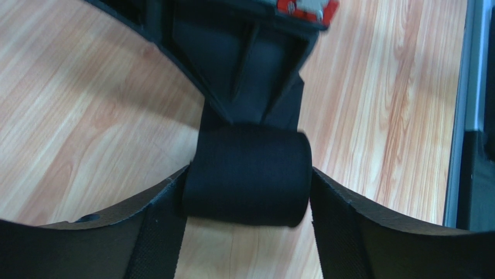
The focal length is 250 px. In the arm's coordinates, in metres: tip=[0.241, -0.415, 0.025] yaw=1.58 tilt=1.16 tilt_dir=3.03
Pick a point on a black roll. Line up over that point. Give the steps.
Black roll: pixel (248, 180)
Spot straight below the gripper: (249, 173)
Offset right in the picture ≈ -0.007 m
Offset up in the picture ≈ -0.008 m
Picture right, in the arm's axes = (cos(yaw), sin(yaw)) = (cos(1.58), sin(1.58)) = (-0.009, 1.000)
Picture up, in the arm's axes = (-sin(yaw), cos(yaw)) = (-1.000, -0.009)
Move = offset right · picture right + offset up · picture up = -0.007 · (-0.009, 1.000) + (-0.008) · (-1.000, -0.009) = (0.008, -0.007) m
Target = tip + move = (0.241, -0.415) + (0.008, -0.007) = (0.249, -0.422) m
Distance to move = √(0.008² + (-0.007)²) = 0.011 m
Lined up before moving (within 0.02 m)? 0.011 < 0.02, so yes
